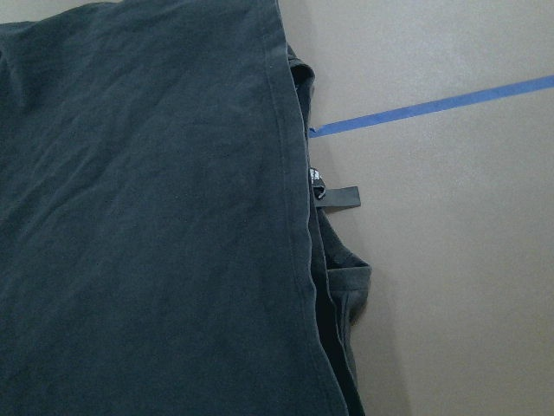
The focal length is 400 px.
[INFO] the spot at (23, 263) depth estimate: 371 mm.
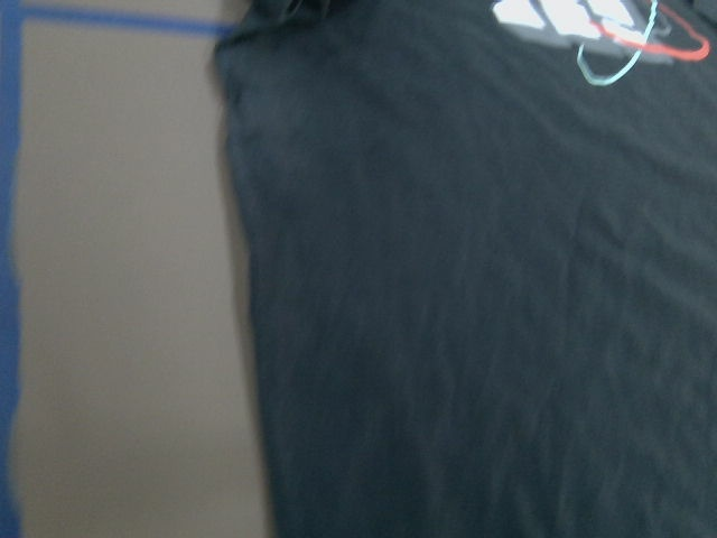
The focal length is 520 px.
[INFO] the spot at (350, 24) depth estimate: 319 mm.
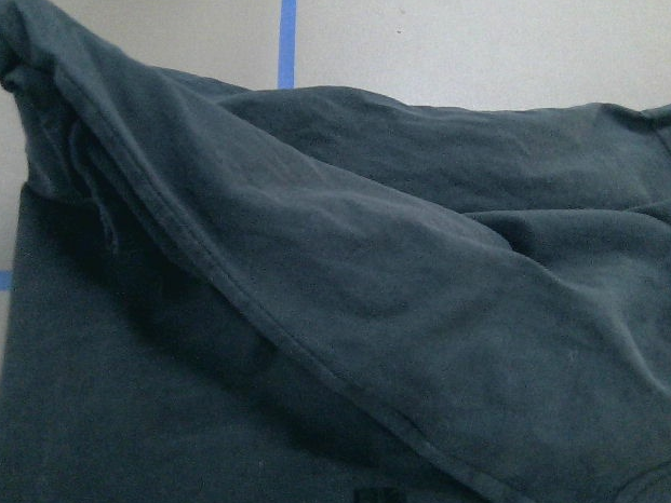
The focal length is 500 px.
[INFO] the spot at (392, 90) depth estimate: 308 mm.
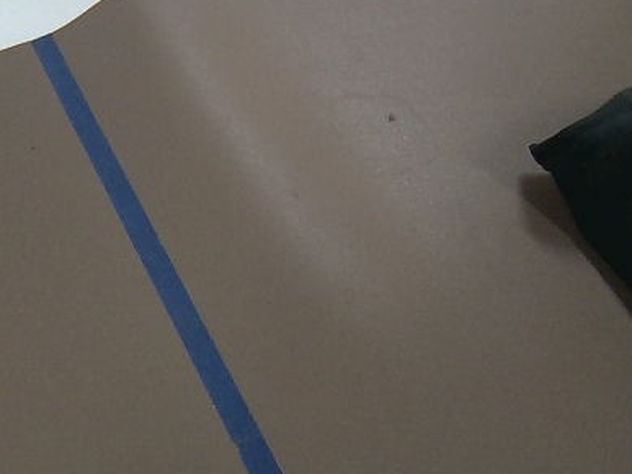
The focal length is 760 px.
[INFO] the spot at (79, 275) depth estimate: 290 mm.
